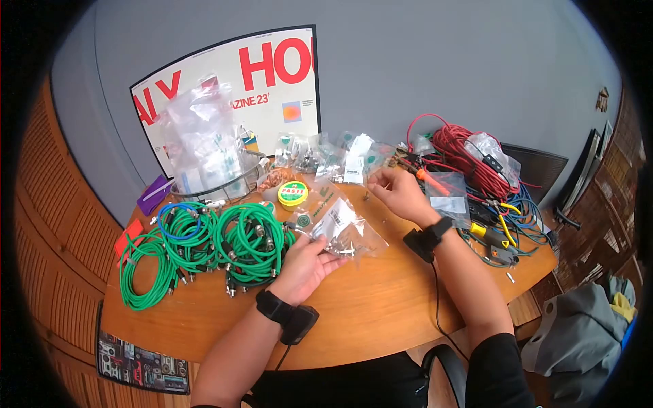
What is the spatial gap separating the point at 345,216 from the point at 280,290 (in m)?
0.167

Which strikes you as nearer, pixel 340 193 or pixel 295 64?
pixel 340 193

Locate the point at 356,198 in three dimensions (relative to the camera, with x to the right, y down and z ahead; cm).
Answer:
(5.5, -3.8, 51.1)

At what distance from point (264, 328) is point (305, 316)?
64mm

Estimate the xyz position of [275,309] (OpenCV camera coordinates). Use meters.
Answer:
(-0.084, 0.138, 0.271)

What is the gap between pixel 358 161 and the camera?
574 millimetres

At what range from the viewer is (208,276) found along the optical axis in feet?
1.210

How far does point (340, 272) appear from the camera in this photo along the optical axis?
396 mm

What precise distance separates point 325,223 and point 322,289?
0.413 feet

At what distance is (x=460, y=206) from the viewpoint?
0.460 m

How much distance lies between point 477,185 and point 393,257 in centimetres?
32.1

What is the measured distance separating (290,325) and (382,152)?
1.692ft

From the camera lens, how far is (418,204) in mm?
338

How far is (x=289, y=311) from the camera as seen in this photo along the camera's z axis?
279mm

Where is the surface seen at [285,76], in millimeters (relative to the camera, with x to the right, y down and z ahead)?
(-129, -364, 455)

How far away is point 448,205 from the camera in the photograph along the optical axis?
47.5 centimetres

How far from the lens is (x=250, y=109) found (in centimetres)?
50.4

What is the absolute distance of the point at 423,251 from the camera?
0.350 meters

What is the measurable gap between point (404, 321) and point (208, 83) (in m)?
0.705
